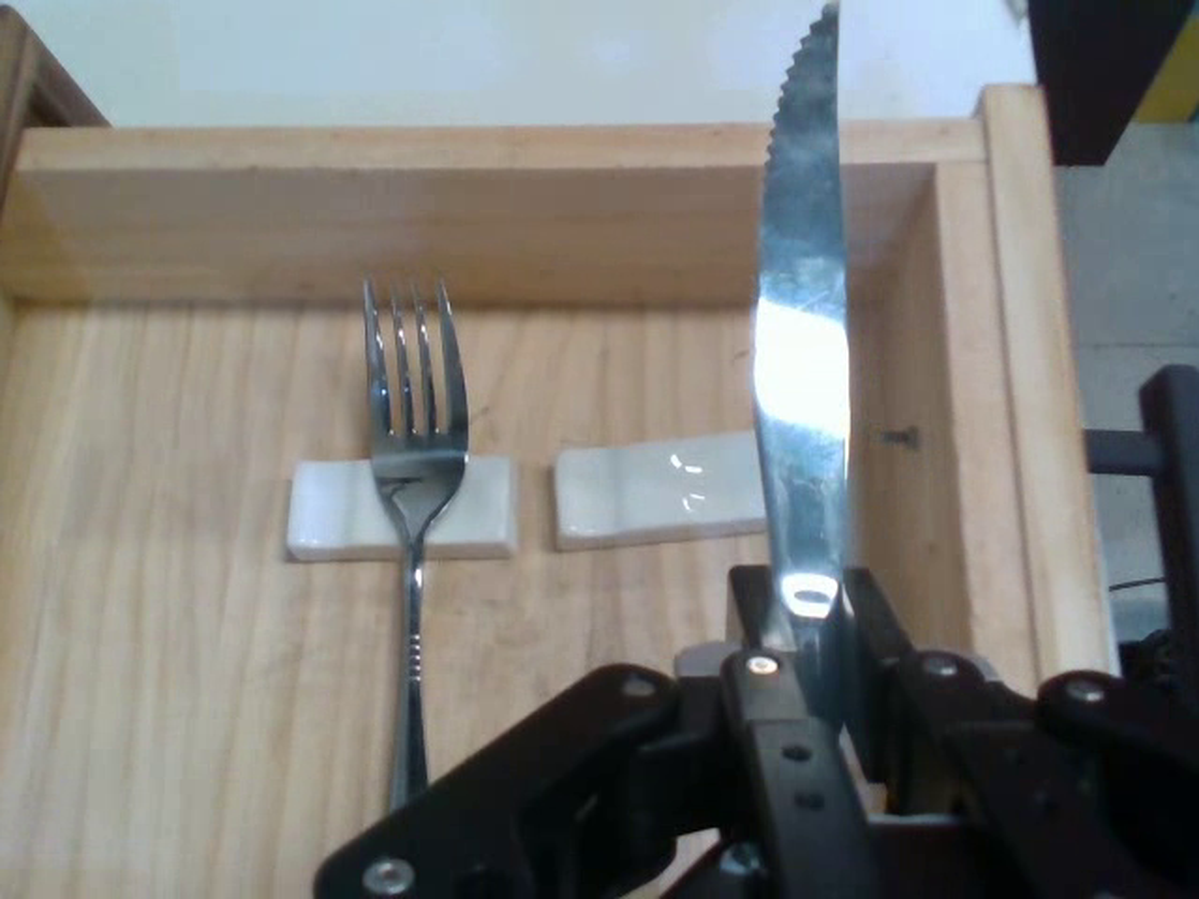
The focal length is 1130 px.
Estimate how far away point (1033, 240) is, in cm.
31.3
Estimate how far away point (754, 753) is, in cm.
11.5
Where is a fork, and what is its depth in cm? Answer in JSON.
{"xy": [418, 463], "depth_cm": 37.3}
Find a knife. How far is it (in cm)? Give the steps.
Location: (800, 347)
Edge pixels: (754, 362), (847, 362)
Span in the image = 847 - 754 = 93 px
True span ≈ 1.4 cm
Depth = focal length * true span / span in the image = 1130 * 1.4 / 93 = 17.0 cm
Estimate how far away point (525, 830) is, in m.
0.112
